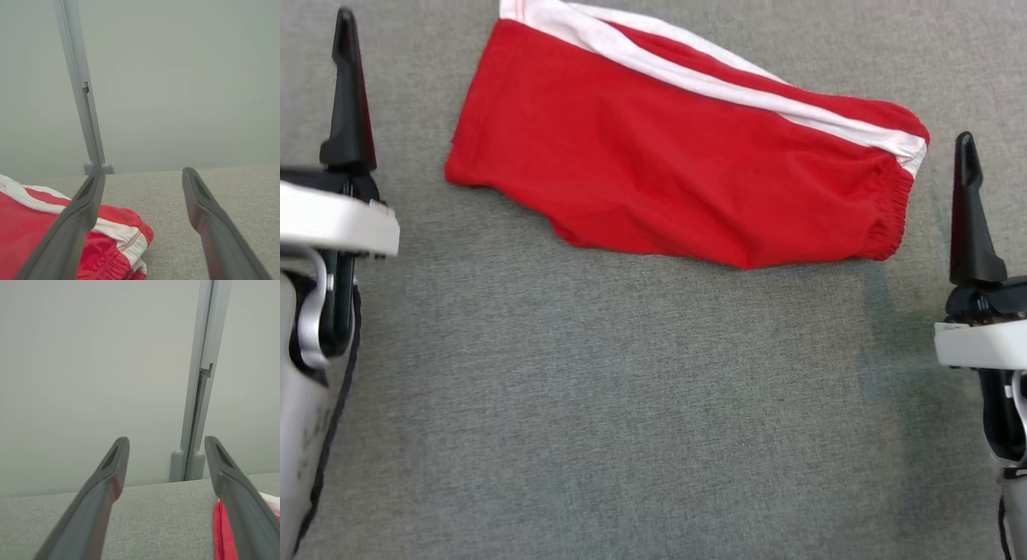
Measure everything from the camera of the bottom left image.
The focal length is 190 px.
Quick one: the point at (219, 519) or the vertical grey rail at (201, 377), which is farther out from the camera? The vertical grey rail at (201, 377), it's more distant.
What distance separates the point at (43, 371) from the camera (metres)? 0.474 m or so.
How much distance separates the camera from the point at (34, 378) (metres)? Looks like 0.479 m.
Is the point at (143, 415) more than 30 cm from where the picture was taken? yep
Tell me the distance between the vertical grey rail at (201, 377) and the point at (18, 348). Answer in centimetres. Close to 42.8 cm.
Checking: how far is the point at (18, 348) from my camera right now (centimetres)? Somewhere near 45.2 cm.
